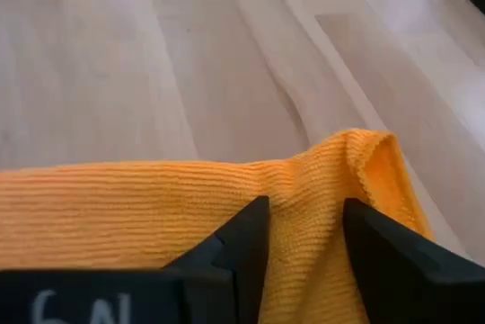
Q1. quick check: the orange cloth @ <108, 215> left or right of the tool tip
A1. Left.

